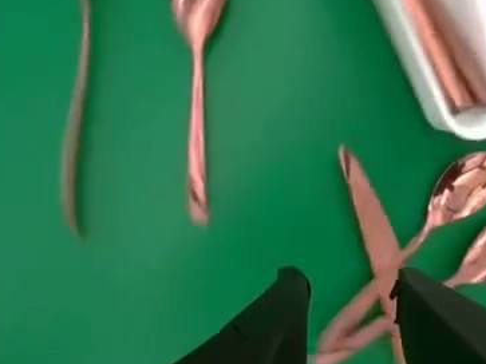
Input: From the tips of the fingers, how far forward along the approach axis is the knife at [366, 224] in mm? No need to be exact.
Output: 163 millimeters
Input: Which direction and how far sideways to align the fingertips with the knife at [366, 224] in mm? No need to be exact.
Output: right by 26 millimeters
